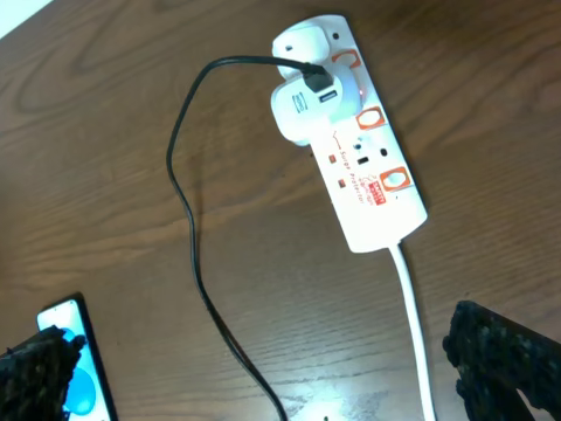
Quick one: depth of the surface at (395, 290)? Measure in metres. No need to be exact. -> 0.33 m
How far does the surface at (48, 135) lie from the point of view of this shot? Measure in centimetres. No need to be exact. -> 45 cm
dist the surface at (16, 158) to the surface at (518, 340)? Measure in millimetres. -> 559 mm
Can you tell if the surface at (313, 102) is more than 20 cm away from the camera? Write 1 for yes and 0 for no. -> 1
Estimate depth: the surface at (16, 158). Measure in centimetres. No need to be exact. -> 46 cm
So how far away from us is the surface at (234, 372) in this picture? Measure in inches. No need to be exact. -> 15 in
